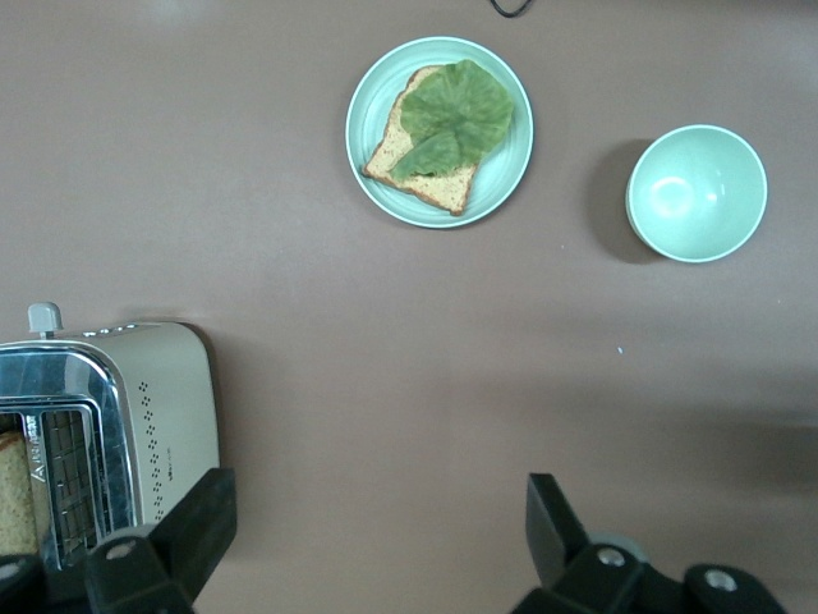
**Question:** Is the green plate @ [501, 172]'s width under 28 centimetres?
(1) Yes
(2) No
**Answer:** (1) Yes

